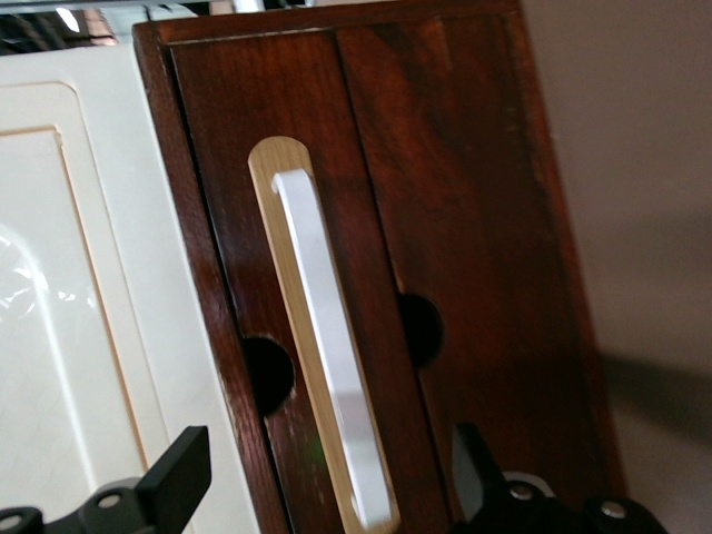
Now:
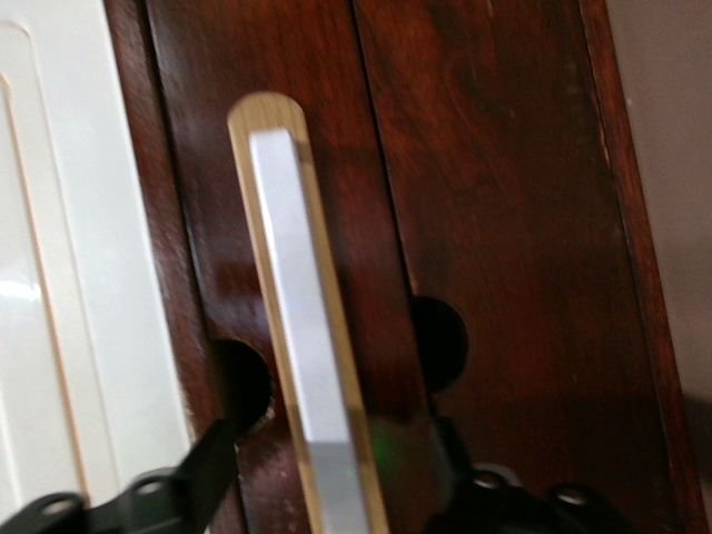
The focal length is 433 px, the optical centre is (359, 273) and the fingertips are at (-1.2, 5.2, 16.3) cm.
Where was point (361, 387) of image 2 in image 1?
[363, 368]
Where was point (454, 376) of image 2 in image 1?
[433, 354]
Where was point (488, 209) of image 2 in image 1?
[454, 223]
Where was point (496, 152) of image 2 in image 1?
[458, 178]
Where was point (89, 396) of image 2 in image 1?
[145, 390]
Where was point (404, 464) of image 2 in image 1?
[399, 426]
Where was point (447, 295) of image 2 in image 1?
[426, 291]
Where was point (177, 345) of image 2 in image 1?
[216, 344]
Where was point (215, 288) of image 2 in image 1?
[243, 295]
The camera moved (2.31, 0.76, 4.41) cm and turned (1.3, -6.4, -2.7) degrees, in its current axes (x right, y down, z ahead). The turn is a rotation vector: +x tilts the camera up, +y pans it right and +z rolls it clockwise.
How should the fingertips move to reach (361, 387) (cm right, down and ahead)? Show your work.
Match in image 1: (363, 368)
Lens distortion: small
Without the rotation = (363, 368) rotated by (-1.3, 6.4, 2.7) degrees = (407, 380)
Disparity in x = 407 - 361 = 46 px
Pixels from centre = 407 - 359 = 48 px
Depth = (focal length · move right - pixels from centre · move ahead) / disparity = (433 · 2.31 - 48 · 4.41) / 46 = (1000.23 - 211.68) / 46 = 788.55 / 46 = 17.1 cm
Right of the camera = (x - centre x) · depth / focal length = (361 - 359) · 17.1 / 433 = 0.1 cm
Down from the camera = (y - centre y) · depth / focal length = (387 - 273) · 17.1 / 433 = 4.5 cm
From the fingertips = (right, down, depth) - fingertips = (0.1, 4.5, 17.1) - (-1.2, 5.2, 16.3) = (1.3, -0.7, 0.8) cm
Would the fingertips close on that exact spot? maybe
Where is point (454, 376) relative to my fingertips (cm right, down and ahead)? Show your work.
Match in image 1: (433, 354)
Lens distortion: small
Without the rotation = (433, 354) rotated by (-1.3, 6.4, 2.7) degrees = (480, 371)
Disparity in x = 480 - 454 = 26 px
Pixels from centre = 480 - 359 = 121 px
Depth = (focal length · move right - pixels from centre · move ahead) / disparity = (433 · 2.31 - 121 · 4.41) / 26 = (1000.23 - 533.61) / 26 = 466.62 / 26 = 17.9 cm
Right of the camera = (x - centre x) · depth / focal length = (454 - 359) · 17.9 / 433 = 3.9 cm
Down from the camera = (y - centre y) · depth / focal length = (376 - 273) · 17.9 / 433 = 4.3 cm
From the fingertips = (right, down, depth) - fingertips = (3.9, 4.3, 17.9) - (-1.2, 5.2, 16.3) = (5.1, -0.9, 1.6) cm
Would the fingertips close on that exact spot? no
